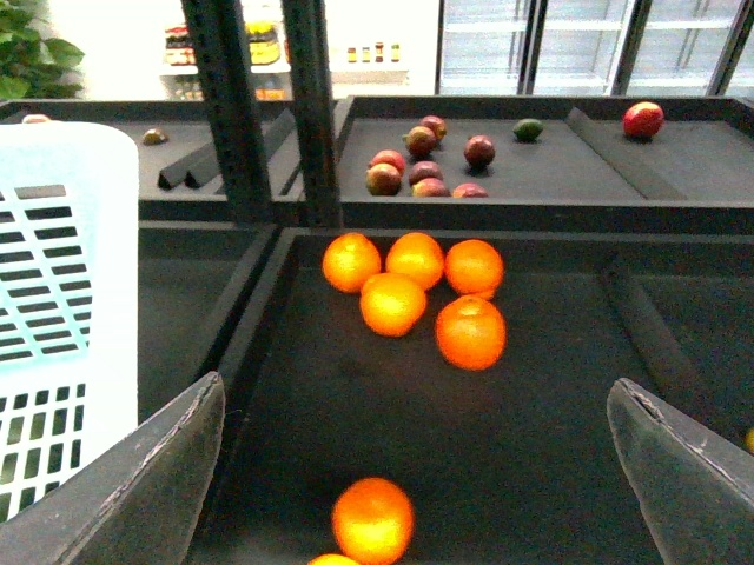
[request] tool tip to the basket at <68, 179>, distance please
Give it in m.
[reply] 0.287
